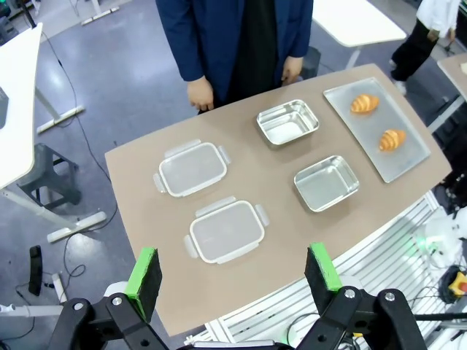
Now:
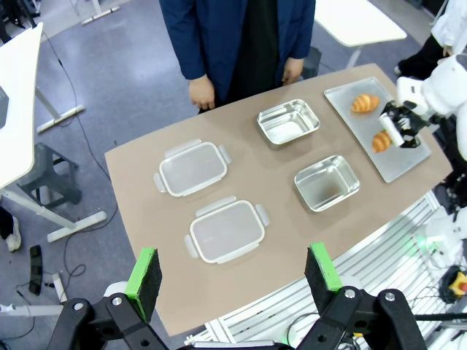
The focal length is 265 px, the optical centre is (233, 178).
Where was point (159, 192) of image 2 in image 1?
[159, 193]
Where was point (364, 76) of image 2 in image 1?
[364, 76]
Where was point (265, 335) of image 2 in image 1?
[265, 335]
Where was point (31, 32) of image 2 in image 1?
[31, 32]
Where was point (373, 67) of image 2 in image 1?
[372, 67]
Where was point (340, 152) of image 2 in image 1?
[339, 153]
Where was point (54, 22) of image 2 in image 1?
[53, 23]
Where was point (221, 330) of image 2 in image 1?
[221, 330]
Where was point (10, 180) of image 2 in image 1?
[10, 180]
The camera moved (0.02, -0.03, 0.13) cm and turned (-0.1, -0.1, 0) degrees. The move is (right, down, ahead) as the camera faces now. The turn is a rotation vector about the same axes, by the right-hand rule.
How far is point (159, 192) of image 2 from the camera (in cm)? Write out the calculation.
Same point in image 1: (159, 193)
Lens distortion: small
Corrected for the turn = (159, 193) rotated by (0.1, 0.1, 0) degrees = (160, 193)
Shift in x = 160 - 159 = 1 px, too small to triangulate
Depth ≈ 75.3 cm
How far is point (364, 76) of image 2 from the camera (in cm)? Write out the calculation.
Same point in image 1: (364, 76)
Lens distortion: too large to triangulate
Depth ≈ 98.2 cm
